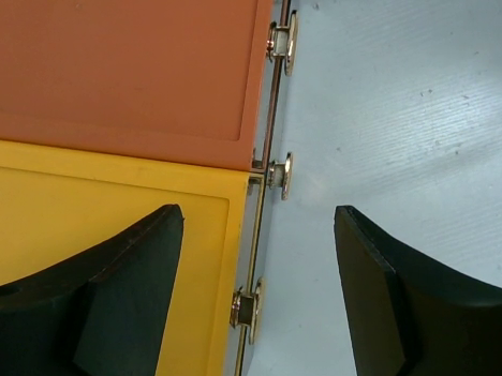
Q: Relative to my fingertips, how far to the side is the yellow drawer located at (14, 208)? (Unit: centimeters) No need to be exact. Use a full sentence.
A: Taken left-right from the claw, the yellow drawer located at (14, 208) is located 14 centimeters left.
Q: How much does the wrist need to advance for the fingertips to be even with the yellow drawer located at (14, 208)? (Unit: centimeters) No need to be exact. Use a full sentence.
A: Moving straight along its axis, the tool tip reaches the level of the yellow drawer located at (14, 208) after 5 centimeters.
